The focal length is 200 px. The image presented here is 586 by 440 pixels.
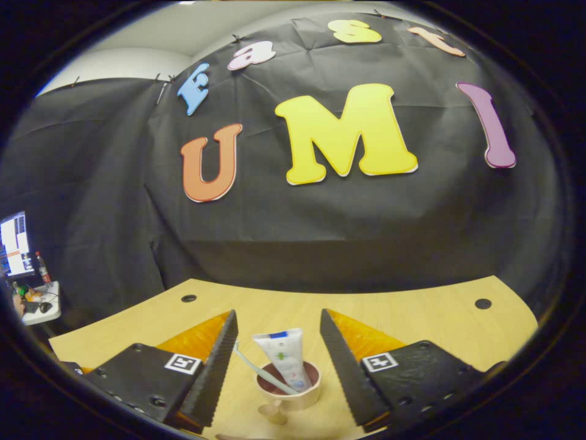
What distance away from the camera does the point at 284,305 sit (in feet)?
1.521

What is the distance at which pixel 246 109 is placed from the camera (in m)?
0.574

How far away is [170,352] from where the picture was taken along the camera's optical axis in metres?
0.061

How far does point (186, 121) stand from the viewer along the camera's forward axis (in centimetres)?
69.4

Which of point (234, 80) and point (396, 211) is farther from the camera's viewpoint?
point (234, 80)

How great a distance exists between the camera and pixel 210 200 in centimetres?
64.9

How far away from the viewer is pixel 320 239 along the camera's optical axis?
508mm

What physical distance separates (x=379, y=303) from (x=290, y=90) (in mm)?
741

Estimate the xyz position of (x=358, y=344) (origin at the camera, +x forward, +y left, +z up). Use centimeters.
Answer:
(8.3, -3.8, -7.7)

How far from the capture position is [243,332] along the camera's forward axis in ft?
1.135

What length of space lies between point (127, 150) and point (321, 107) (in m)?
0.918

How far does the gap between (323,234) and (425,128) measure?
0.428 metres

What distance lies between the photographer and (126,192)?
664mm

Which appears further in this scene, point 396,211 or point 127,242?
point 127,242

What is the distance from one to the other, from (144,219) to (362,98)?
3.526 ft

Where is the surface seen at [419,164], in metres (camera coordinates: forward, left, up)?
(0.385, -0.308, 0.153)

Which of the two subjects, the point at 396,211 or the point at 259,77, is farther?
the point at 259,77
